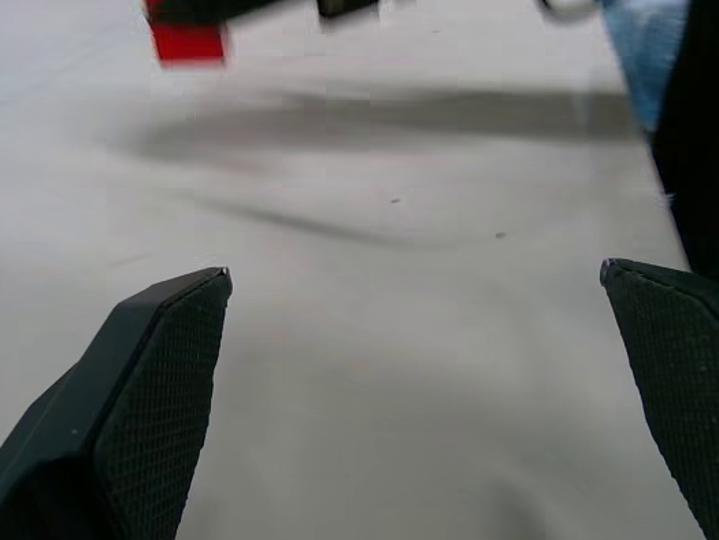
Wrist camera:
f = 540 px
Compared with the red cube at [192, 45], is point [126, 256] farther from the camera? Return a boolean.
False
